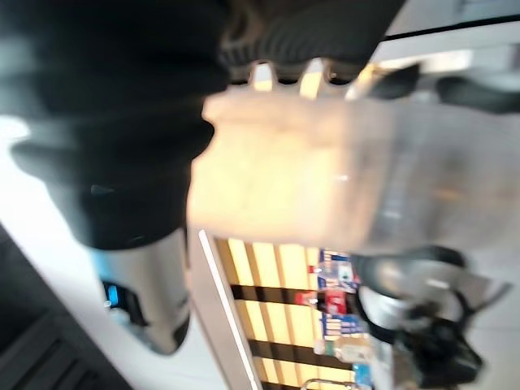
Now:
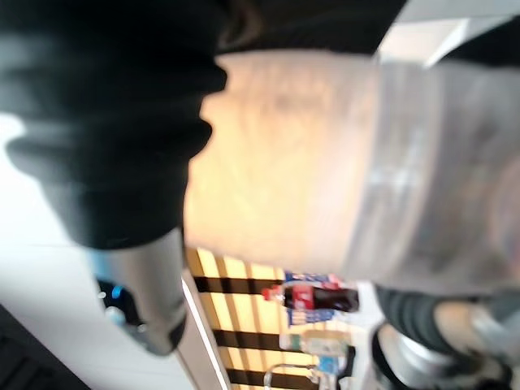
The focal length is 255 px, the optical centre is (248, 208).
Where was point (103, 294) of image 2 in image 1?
on the gripper
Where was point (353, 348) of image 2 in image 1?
hidden
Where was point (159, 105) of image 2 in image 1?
on the gripper
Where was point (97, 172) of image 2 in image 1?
on the gripper
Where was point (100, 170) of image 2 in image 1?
on the gripper
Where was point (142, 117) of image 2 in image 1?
on the gripper
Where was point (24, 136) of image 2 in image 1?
on the gripper
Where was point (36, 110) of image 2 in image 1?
on the gripper
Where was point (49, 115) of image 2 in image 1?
on the gripper
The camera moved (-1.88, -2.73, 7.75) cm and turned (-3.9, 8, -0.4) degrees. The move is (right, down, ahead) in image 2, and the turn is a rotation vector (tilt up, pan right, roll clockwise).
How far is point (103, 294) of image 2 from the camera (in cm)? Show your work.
Match in image 1: it moves with the camera, so can't triangulate
Depth: about 7.6 cm
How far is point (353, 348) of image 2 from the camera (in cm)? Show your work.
Match in image 1: hidden, so can't triangulate
Depth: about 68.2 cm
